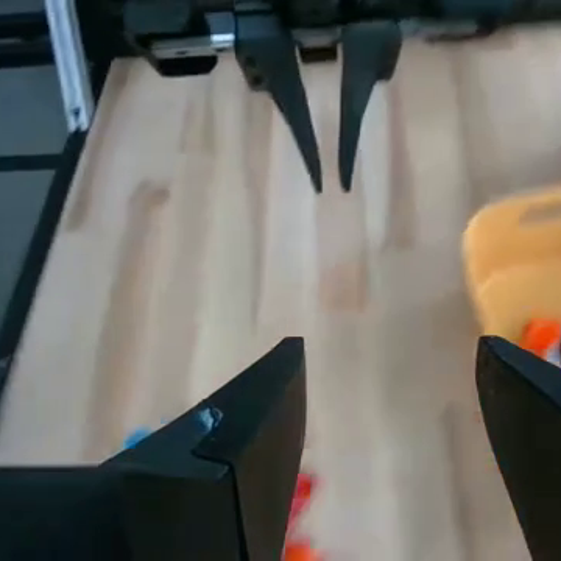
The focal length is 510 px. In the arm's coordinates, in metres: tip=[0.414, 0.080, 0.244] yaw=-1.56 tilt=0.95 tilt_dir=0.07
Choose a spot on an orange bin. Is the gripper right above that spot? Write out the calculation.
Orange bin: at (538, 234)
Spot straight below the gripper: (408, 529)
Offset right in the image: about 0.103 m
Offset up in the image: about 0.186 m
Image right, in the arm's axes = (cos(yaw), sin(yaw)) = (cos(-1.56), sin(-1.56)) = (0.011, -1.000)
Image up, in the arm's axes = (-sin(yaw), cos(yaw)) = (1.000, 0.011)
Move = offset right * image right + offset up * image up = 0.103 * (0.011, -1.000) + 0.186 * (1.000, 0.011) = (0.187, -0.101) m
Goal = tip + move = (0.414, 0.080) + (0.187, -0.101) = (0.601, -0.021) m
Distance to move = sqrt(0.187^2 + (-0.101)^2) = 0.213 m
Lined up (within 0.02 m)? 0.213 >= 0.02, so no
